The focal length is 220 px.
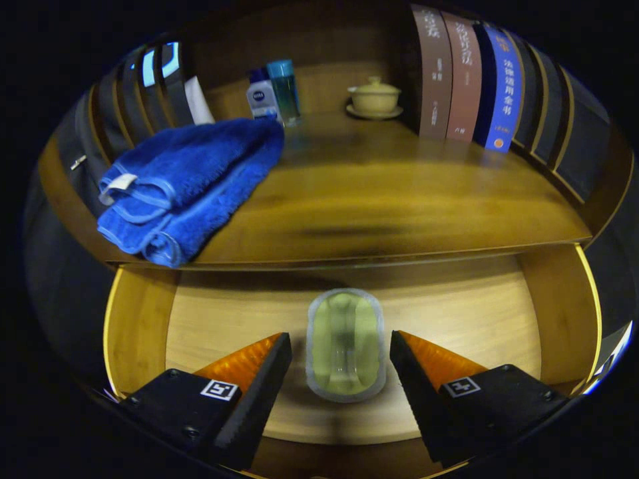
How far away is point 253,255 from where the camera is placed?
0.131 metres

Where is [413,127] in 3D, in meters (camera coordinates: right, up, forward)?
(0.119, 0.174, 0.233)

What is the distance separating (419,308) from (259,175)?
0.220m

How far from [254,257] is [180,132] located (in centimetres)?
19.6

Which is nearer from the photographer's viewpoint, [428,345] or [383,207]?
[428,345]

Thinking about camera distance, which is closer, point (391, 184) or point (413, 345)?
point (413, 345)

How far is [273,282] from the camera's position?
252 millimetres

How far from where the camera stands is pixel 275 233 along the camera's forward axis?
141 millimetres

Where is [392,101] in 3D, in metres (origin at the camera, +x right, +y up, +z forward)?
(0.095, 0.226, 0.234)

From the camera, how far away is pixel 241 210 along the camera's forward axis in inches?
6.48

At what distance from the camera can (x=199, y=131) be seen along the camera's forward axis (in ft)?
0.548

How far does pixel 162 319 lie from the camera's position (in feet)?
0.731

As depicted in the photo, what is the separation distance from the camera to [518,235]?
0.346 ft

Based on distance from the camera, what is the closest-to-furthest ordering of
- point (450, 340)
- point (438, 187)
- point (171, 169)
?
point (171, 169) → point (438, 187) → point (450, 340)

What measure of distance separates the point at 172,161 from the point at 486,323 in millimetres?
354

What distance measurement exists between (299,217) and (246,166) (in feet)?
0.262

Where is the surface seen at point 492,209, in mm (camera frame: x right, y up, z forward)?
(130, 28, 126)

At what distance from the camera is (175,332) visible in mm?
224

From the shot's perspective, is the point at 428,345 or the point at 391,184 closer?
the point at 428,345

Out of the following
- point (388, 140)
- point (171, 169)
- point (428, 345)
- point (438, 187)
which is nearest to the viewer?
point (428, 345)

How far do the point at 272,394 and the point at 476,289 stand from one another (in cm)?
23.9

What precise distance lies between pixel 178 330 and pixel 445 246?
323mm

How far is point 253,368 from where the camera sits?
90 millimetres
